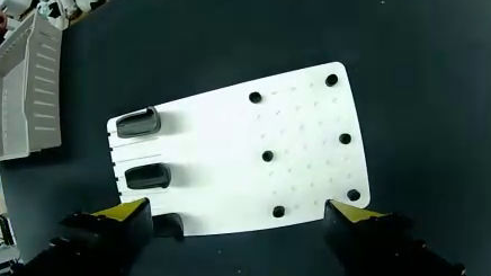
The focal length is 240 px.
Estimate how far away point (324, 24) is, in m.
0.24
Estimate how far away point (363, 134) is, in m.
0.23
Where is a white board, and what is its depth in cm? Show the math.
Position in the image: (214, 138)
Opposite edges: (223, 88), (255, 229)
Size in the image = √((255 - 223)² + (229 - 88)²) = 145 px
Real size ≈ 15.7 cm
Depth = focal length · real size / size in the image = 240 · 15.7 / 145 = 26.0 cm
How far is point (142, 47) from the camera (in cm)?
28.9
